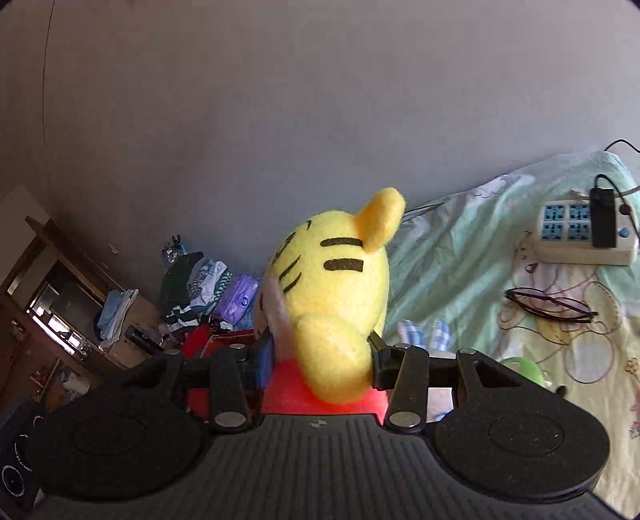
Q1. Distance from camera to the pale green cartoon sheet located at [460, 260]: does it exceed 9 inches? (yes/no)
Not visible? Then just say 'none'.
A1. yes

Q2. Judging from the image, how far is the spot at [231, 388] from the spot at [563, 178]?
A2. About 22.6 inches.

